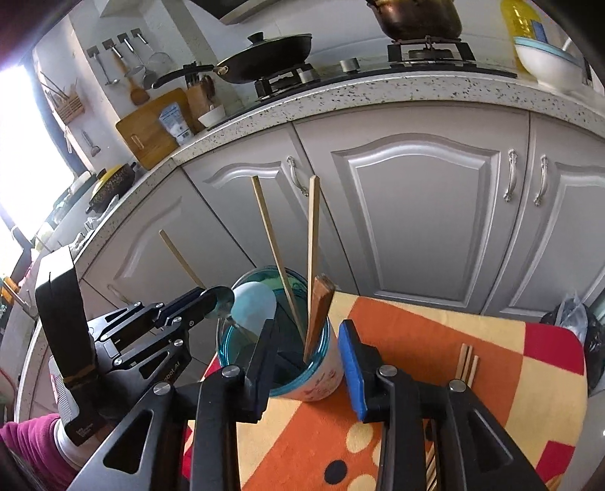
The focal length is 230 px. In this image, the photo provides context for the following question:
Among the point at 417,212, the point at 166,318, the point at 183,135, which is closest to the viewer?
the point at 166,318

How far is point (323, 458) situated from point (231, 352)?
0.170 metres

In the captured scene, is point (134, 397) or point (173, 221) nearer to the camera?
point (134, 397)

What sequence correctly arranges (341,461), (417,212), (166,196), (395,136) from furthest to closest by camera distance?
(166,196) → (417,212) → (395,136) → (341,461)

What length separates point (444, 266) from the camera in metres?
0.523

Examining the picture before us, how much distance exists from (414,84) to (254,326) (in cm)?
38.8

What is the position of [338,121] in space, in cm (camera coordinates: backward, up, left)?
(-35.2, 26.1, -6.0)

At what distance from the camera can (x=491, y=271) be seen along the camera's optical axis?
45.0 cm

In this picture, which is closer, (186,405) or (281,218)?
(186,405)

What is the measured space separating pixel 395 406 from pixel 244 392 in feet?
0.174

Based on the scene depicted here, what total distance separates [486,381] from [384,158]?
39.1cm

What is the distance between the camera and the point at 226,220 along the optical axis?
0.782m

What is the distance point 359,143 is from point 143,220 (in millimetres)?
607

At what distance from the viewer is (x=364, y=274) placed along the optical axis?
2.337 feet

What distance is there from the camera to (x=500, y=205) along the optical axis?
319 millimetres

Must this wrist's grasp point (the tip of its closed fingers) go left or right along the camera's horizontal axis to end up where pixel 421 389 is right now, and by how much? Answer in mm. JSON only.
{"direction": "right", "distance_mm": 43}

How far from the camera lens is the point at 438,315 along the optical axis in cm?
27.0

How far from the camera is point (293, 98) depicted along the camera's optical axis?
0.328 meters

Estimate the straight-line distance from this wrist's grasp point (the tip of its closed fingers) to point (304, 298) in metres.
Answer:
0.101

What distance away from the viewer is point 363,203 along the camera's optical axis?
488mm

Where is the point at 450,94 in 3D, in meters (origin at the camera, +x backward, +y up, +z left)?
(-0.209, 0.244, -0.204)

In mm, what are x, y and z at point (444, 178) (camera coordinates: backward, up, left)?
(-347, 164, -255)

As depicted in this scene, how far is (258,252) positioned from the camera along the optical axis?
88.0cm

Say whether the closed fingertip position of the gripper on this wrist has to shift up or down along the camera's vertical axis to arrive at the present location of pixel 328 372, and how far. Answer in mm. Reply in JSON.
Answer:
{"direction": "down", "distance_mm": 64}

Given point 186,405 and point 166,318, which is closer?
point 186,405

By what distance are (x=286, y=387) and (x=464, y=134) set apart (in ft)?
1.398

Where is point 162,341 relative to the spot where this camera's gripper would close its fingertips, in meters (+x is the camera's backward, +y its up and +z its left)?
(-0.010, -0.016, 0.104)
